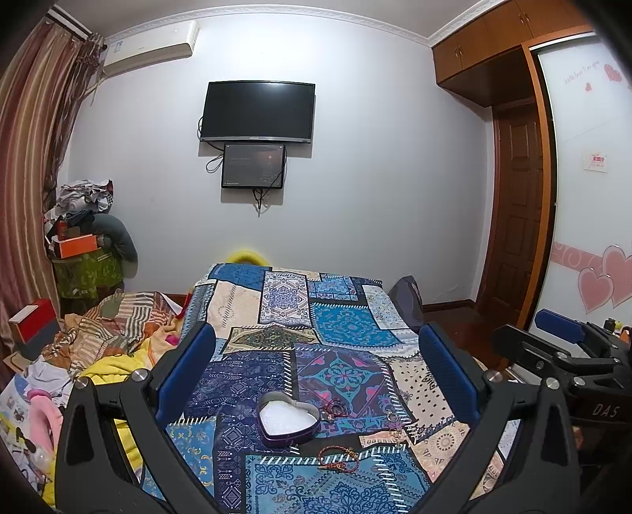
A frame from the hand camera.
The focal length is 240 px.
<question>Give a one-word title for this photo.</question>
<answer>Bedroom</answer>
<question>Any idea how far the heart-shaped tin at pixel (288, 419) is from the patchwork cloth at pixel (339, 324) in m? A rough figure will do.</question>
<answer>Going straight from the heart-shaped tin at pixel (288, 419) to the patchwork cloth at pixel (339, 324) covers 0.5 m.</answer>
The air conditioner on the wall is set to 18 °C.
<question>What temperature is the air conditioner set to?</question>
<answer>18 °C</answer>
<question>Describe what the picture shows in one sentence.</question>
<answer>A gripper with blue pads is held open over a patchwork-covered bed with a heart-shaped container on it, in a room with screens on the wall and piles of clothes and fabric to the left.</answer>
